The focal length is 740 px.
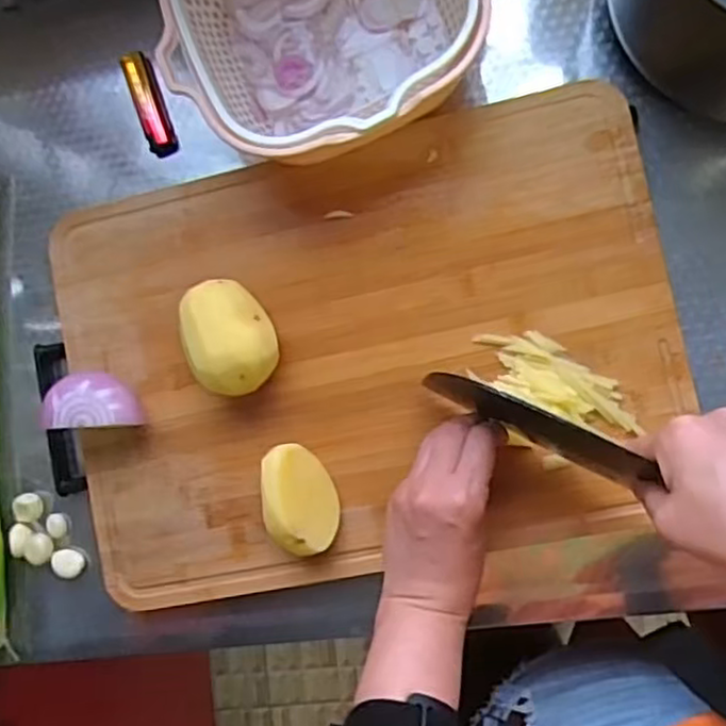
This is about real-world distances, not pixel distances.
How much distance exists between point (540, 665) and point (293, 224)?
426 millimetres

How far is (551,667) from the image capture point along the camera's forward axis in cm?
62.5

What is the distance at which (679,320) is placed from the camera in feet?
1.717

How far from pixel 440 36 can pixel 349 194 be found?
0.427 feet

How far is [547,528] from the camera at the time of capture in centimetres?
52.3

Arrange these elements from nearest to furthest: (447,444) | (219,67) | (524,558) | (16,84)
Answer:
(447,444) < (219,67) < (524,558) < (16,84)

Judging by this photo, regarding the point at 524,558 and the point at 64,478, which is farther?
the point at 524,558

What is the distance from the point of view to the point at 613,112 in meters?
0.523

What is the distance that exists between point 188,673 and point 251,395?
2.427 ft

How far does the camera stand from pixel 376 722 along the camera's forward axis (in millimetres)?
399

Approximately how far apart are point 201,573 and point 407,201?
1.042 ft

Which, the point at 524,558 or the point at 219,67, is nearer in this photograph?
the point at 219,67

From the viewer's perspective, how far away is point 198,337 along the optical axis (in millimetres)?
507

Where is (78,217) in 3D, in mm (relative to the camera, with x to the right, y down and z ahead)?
(-226, -115, 588)

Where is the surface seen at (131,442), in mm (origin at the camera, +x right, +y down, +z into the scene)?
(-179, 61, 572)

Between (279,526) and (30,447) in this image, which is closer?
(279,526)

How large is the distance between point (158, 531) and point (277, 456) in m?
0.126

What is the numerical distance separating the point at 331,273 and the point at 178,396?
14.9cm

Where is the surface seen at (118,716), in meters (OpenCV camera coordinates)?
(-0.307, 0.445, 0.931)

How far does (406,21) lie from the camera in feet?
1.785

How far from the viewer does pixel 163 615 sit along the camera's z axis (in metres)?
0.615

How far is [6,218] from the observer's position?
61.4 cm

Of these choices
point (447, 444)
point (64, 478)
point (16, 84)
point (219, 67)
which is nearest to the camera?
point (447, 444)
